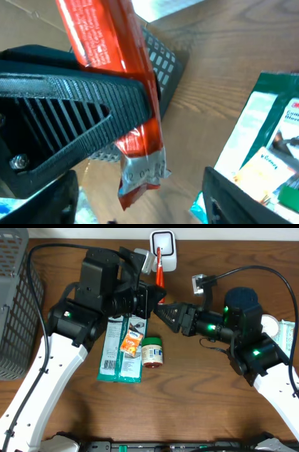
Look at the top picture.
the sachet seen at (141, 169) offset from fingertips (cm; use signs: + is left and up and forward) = (-0.3, +0.7, +0.3)
